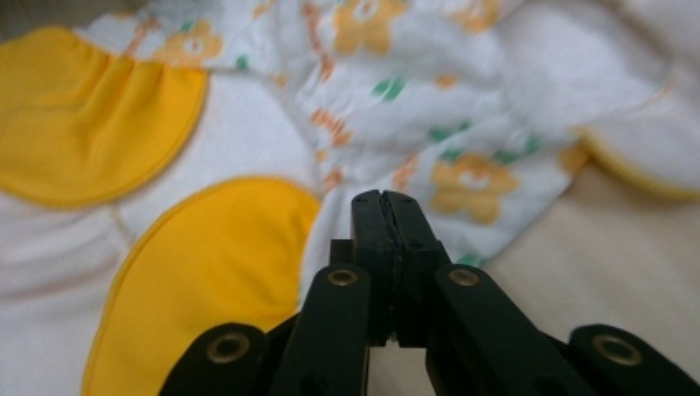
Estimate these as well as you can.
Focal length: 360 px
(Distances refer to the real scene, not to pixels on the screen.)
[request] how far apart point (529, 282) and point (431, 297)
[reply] 7.3cm
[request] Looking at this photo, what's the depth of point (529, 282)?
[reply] 12.7cm
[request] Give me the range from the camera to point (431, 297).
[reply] 7.2cm
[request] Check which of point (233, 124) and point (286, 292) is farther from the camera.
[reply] point (233, 124)
